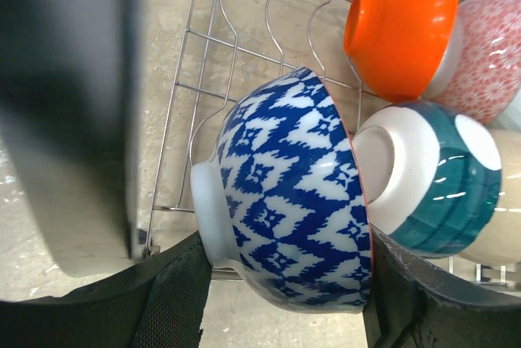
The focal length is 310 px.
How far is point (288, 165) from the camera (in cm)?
10.0
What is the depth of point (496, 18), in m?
0.229
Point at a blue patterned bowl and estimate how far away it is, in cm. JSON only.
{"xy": [281, 210], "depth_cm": 10.0}
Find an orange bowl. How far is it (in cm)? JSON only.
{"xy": [398, 29], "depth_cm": 21.2}
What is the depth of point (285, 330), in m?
0.266
